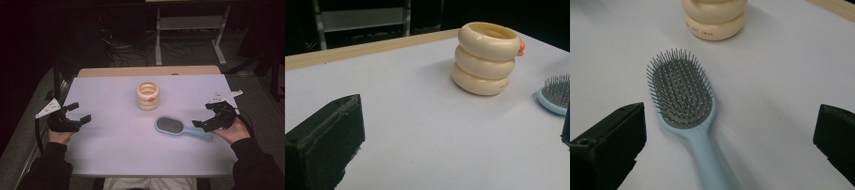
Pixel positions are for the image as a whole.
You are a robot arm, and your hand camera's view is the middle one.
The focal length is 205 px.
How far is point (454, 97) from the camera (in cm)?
33.1
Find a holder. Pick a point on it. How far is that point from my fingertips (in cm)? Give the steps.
Where the fingertips would meet: at (462, 101), depth ≈ 11.4 cm
Holder: at (487, 57), depth ≈ 30.2 cm
Forward = object depth - fingertip depth = 30.2 - 11.4 = 18.8 cm
Right of the fingertips ≈ 5.4 cm
Down from the fingertips ≈ -5.3 cm
Straight-line distance = sqrt(forward^2 + right^2 + down^2) = sqrt(18.8^2 + 5.4^2 + (-5.3)^2) = 20.3 cm
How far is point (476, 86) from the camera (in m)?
0.329
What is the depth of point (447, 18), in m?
1.704
